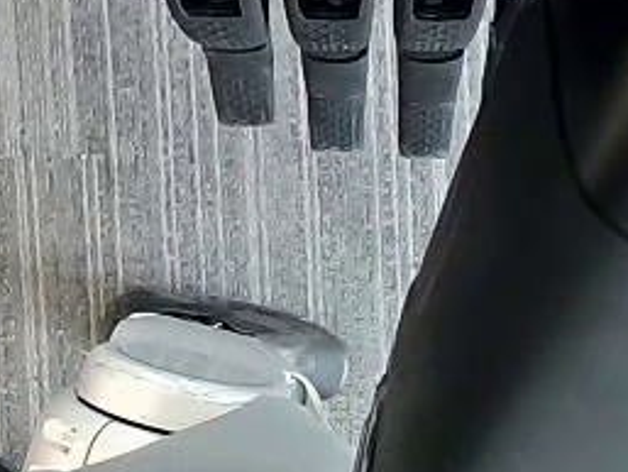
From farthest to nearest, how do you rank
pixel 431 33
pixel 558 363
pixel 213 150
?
1. pixel 213 150
2. pixel 431 33
3. pixel 558 363

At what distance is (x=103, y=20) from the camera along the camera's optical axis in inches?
21.92

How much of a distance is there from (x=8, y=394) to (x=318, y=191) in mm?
266

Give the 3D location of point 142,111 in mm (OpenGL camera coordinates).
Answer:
(-128, 95, -567)

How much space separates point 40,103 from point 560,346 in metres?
0.55

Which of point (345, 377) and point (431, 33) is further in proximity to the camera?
point (345, 377)

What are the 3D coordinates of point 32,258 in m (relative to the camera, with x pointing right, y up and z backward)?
(-0.204, -0.013, -0.577)

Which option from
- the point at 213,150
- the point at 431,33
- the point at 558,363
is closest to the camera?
the point at 558,363

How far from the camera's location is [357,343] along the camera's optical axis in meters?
0.61

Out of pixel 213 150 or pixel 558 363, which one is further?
pixel 213 150

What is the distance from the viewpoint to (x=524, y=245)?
0.224 ft

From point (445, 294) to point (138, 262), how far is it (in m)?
0.52

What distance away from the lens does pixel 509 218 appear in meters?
0.07

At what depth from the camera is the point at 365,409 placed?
611mm

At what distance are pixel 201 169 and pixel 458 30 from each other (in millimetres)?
467

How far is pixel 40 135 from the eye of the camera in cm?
56.5

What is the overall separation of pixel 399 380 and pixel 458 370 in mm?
15

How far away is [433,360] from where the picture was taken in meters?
0.08

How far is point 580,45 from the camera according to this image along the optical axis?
59mm

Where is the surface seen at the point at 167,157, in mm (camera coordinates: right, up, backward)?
(-110, 60, -573)

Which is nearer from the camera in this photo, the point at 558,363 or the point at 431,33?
the point at 558,363

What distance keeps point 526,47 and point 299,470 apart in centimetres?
16.0

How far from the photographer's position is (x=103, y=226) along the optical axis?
577 millimetres
